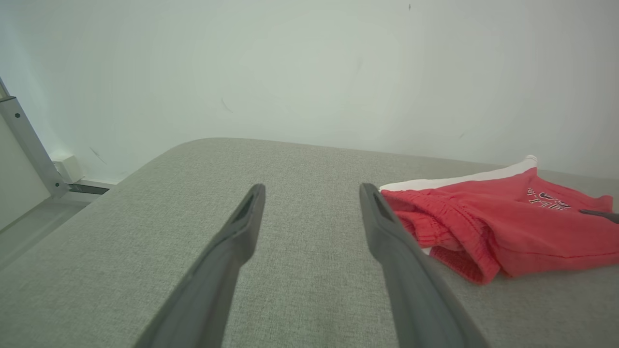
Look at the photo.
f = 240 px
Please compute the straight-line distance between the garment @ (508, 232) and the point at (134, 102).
approx. 81.1 cm
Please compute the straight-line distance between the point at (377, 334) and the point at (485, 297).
approx. 10.3 cm
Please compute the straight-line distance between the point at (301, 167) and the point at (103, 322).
approx. 27.2 cm
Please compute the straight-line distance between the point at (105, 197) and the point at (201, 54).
approx. 40.2 cm
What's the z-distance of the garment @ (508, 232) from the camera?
approx. 17.6 cm
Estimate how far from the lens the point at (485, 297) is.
approx. 19.2 cm
